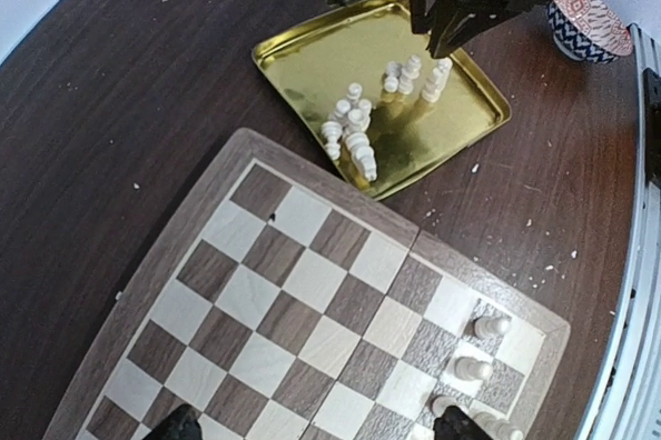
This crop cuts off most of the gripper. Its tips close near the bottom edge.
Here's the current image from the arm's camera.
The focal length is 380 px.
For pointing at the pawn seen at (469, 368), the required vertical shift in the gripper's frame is down.
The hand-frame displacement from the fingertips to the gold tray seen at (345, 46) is 24 mm right, 115 mm up and 294 mm forward.
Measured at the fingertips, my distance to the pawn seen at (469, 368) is 150 mm.
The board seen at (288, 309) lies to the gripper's left.
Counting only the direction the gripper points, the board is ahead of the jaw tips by 122 mm.
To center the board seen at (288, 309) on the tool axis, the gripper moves 18 mm left and 47 mm down.
